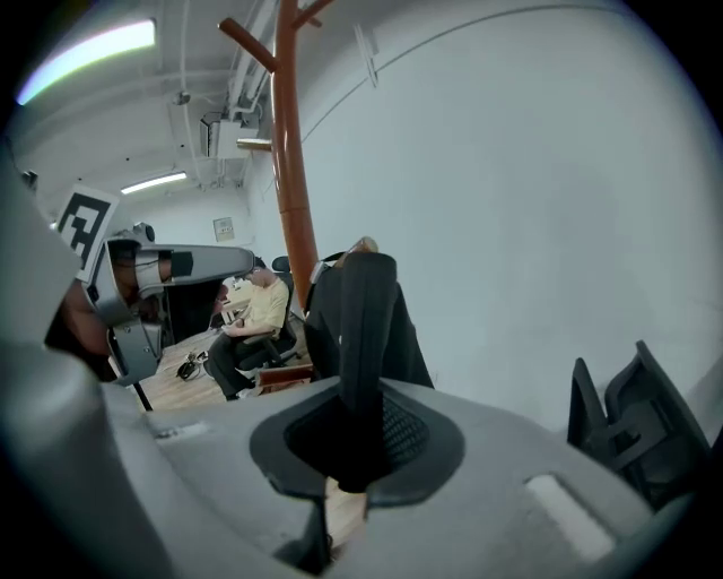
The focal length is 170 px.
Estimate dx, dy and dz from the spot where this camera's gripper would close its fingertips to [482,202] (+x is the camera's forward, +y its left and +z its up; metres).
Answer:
(0.391, -0.432, 0.360)

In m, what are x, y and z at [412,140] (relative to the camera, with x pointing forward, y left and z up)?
(0.598, -0.219, 0.655)

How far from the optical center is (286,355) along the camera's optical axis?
162.6 cm

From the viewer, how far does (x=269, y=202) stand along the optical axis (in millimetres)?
2207

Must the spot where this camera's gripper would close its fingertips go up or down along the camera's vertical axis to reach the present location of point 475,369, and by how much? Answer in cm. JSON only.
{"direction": "down", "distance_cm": 32.3}

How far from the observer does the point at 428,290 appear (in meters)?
0.78

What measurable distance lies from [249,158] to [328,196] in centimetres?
283.4

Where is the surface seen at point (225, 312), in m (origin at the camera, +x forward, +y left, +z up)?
(1.444, 1.393, -0.237)

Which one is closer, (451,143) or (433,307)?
(451,143)

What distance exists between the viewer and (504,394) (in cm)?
57.8

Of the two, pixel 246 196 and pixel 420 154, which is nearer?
pixel 420 154

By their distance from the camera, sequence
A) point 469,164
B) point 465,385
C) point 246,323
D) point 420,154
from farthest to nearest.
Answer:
point 246,323 > point 465,385 > point 420,154 > point 469,164

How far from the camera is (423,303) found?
0.83 m

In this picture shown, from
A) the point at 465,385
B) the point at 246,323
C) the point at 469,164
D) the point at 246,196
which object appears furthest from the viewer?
the point at 246,196

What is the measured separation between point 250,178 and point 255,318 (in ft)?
11.08

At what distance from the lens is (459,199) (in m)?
0.56

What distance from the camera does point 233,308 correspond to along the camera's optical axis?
148.0 cm

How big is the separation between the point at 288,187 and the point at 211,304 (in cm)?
15.4

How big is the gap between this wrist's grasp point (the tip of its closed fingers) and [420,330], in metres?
0.86

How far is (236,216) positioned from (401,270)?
14.436 feet

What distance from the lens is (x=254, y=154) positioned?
2.28 metres

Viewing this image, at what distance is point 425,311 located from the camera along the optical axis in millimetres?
828

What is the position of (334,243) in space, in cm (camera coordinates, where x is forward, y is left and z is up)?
(125.7, 21.4, 34.4)

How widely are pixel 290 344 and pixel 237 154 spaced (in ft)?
9.26

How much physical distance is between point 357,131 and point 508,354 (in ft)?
4.45

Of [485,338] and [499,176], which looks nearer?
[499,176]

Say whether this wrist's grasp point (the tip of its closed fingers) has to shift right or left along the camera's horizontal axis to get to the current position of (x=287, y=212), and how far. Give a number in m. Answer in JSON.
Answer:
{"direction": "left", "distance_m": 0.066}
